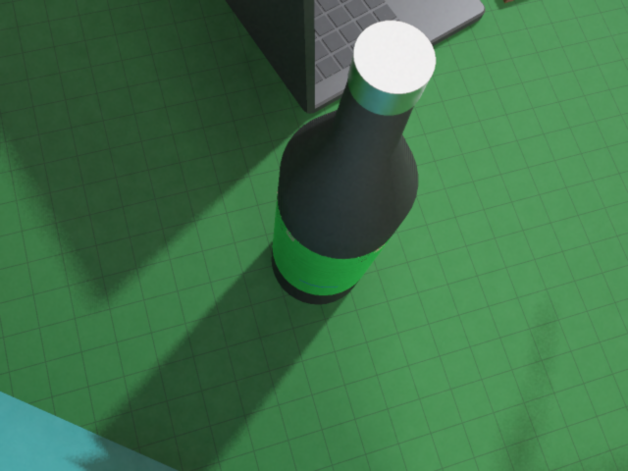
Question: How far back from the lens is the bottle seen at (351, 170)? Answer in m. Answer in JSON.
Answer: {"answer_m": 0.287}

Question: What's the camera depth reading for pixel (268, 43)? Answer in m. Answer in JSON.
Answer: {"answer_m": 0.521}

Question: Distance of pixel (415, 34) from the lens? Answer in m. Answer in JSON.
Answer: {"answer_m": 0.230}

Question: Straight-line distance, the bottle seen at (351, 170) to pixel (380, 105)? Answer in m. Answer in JSON.
Answer: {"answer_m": 0.058}

Question: Pixel (297, 79) or pixel (380, 105), farther from camera? Answer in JSON.
Answer: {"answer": "pixel (297, 79)"}

Question: how far is it pixel (371, 13) to pixel (297, 79)
Answer in m. Answer in JSON.
Answer: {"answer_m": 0.124}

